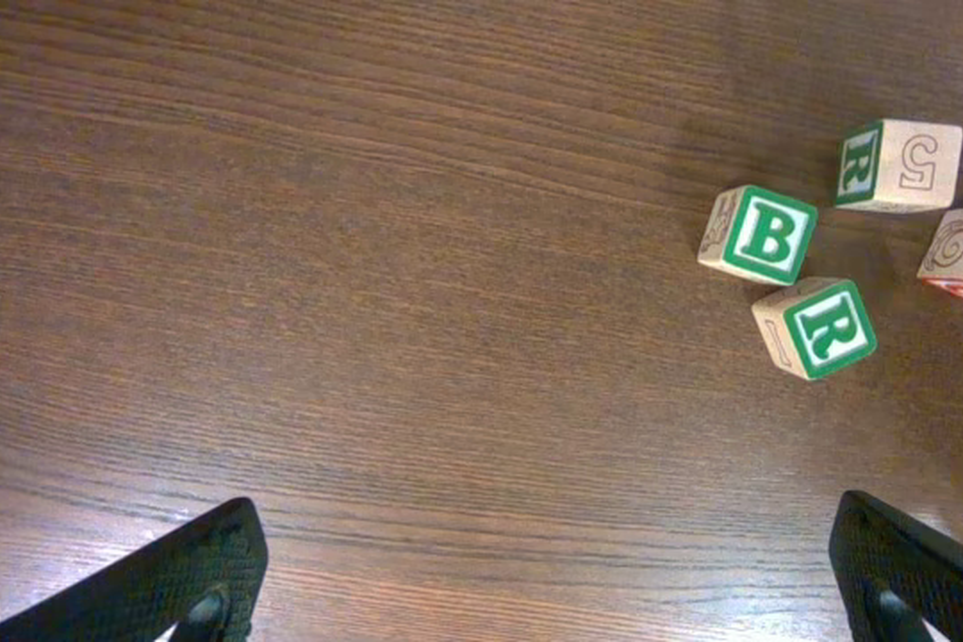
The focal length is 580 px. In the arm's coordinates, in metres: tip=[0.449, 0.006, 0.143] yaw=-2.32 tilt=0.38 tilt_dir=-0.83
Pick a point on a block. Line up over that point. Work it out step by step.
Block: at (897, 152)
Where the gripper would land: (540, 376)
Error right in the picture ≈ 0.131 m
Error up in the picture ≈ 0.089 m
Picture right, in the arm's axes = (cos(yaw), sin(yaw)) = (cos(-2.32), sin(-2.32)) = (-0.681, -0.732)
Picture up, in the arm's axes = (-sin(yaw), cos(yaw)) = (0.732, -0.681)
Move = error right * picture right + error up * picture up = 0.131 * (-0.681, -0.732) + 0.089 * (0.732, -0.681) = (-0.024, -0.157) m
Target = tip + move = (0.449, 0.006) + (-0.024, -0.157) = (0.425, -0.151) m
Length of the move = sqrt((-0.024)^2 + (-0.157)^2) = 0.159 m
Lined up before the move (within 0.02 m)? 0.159 >= 0.02, so no
